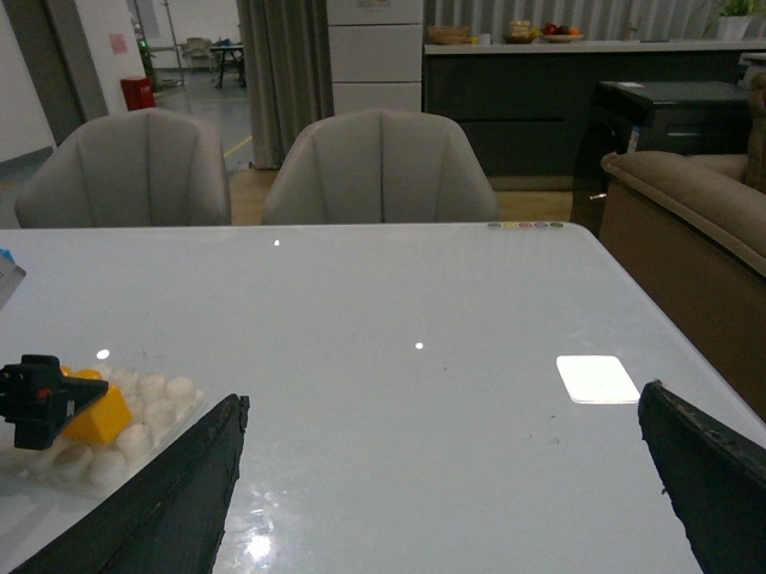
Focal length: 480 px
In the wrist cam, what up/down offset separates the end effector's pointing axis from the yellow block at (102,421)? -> A correction of 20.7 centimetres down.
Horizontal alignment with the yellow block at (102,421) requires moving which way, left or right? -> left
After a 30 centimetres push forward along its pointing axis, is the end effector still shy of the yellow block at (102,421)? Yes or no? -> No.
